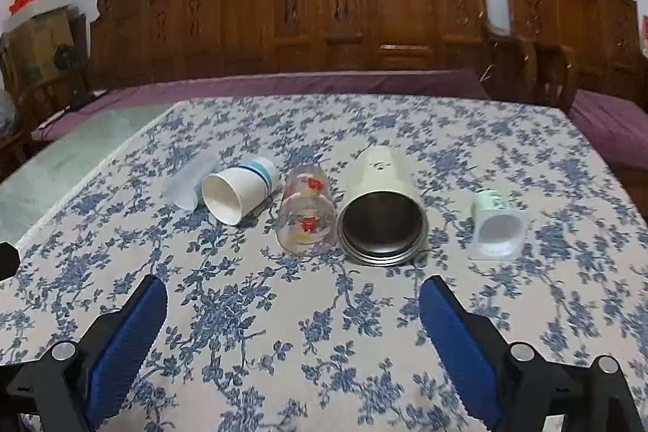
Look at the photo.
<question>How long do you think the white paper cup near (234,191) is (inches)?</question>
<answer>Maybe 4.1 inches.</answer>
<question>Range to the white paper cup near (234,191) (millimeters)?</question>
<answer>The white paper cup near (234,191) sits about 397 millimeters away.</answer>
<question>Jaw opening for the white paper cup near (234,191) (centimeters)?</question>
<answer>6.0 centimeters</answer>
